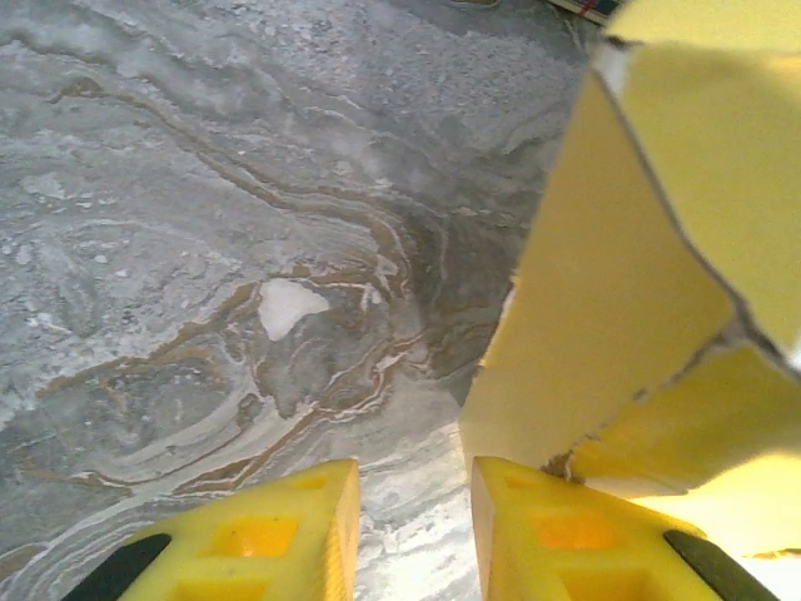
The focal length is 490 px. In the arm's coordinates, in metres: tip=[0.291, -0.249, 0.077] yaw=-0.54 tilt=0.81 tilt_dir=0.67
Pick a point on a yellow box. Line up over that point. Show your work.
Yellow box: pixel (638, 374)
Spot straight below the gripper: (342, 473)
Offset right in the image: about 0.010 m
Offset up in the image: about 0.015 m
Image right, in the arm's axes = (cos(yaw), sin(yaw)) = (cos(-0.54), sin(-0.54)) = (0.858, -0.514)
Image up, in the arm's axes = (-sin(yaw), cos(yaw)) = (0.514, 0.858)
Move = offset right * image right + offset up * image up = 0.010 * (0.858, -0.514) + 0.015 * (0.514, 0.858) = (0.016, 0.008) m
New position = tip + move = (0.291, -0.249) + (0.016, 0.008) = (0.307, -0.241) m
Distance to move = sqrt(0.016^2 + 0.008^2) = 0.018 m
Already lined up (within 0.02 m)? 0.018 < 0.02, so yes
